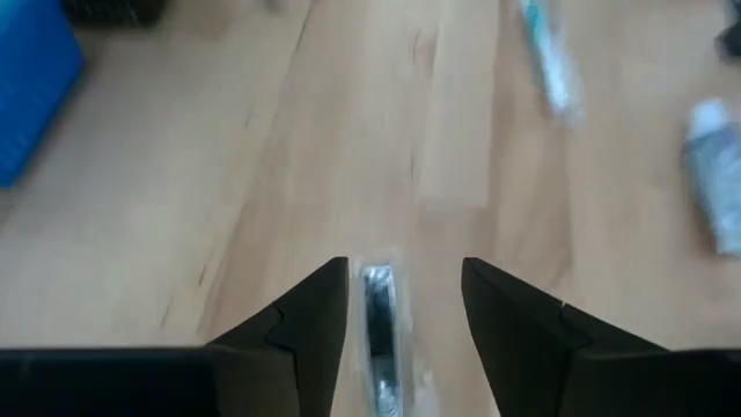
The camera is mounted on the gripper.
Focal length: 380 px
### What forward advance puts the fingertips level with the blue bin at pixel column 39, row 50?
10.0 cm

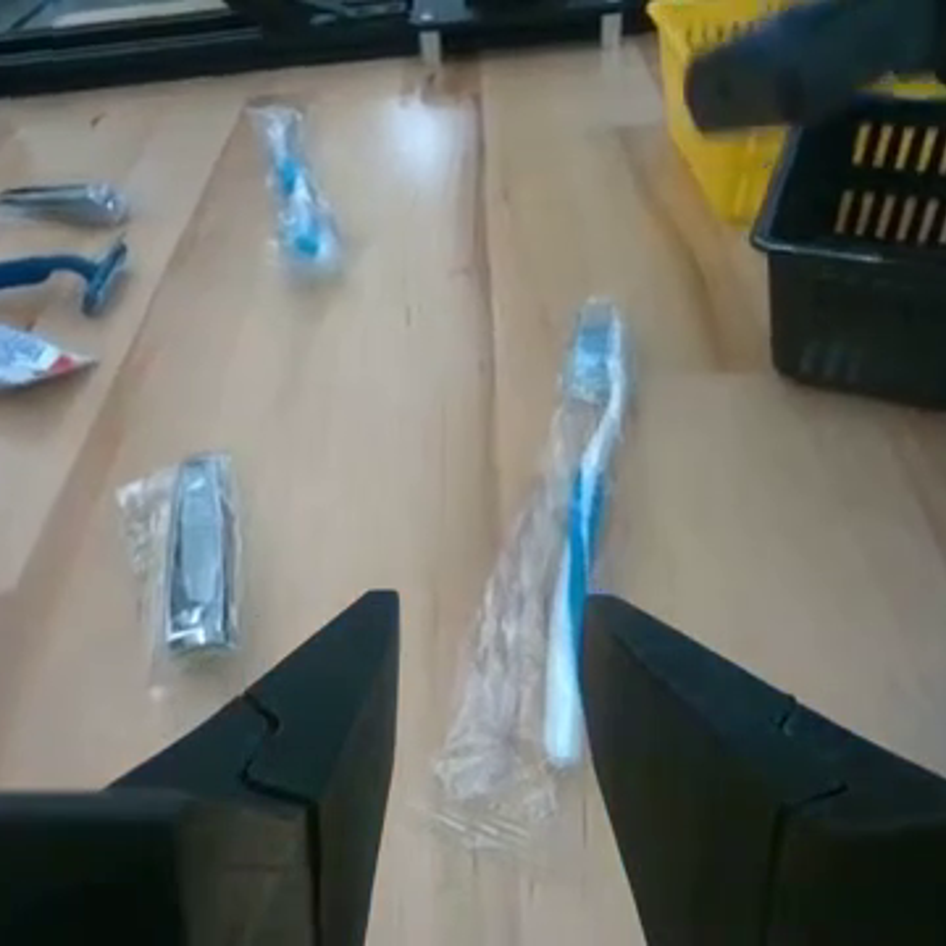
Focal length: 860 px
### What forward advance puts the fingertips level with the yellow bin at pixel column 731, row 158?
25.2 cm

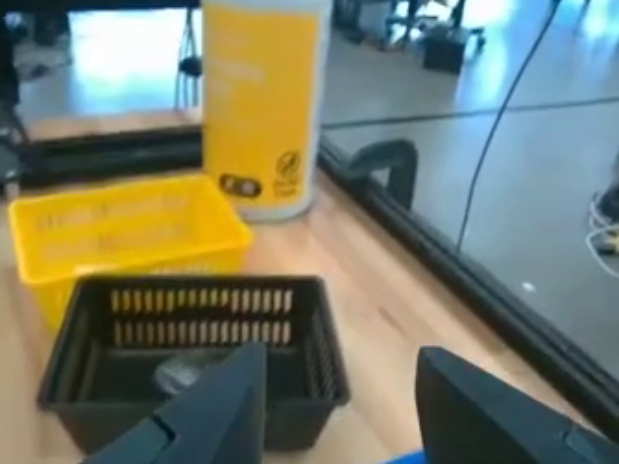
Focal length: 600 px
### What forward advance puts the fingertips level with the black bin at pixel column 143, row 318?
25.7 cm

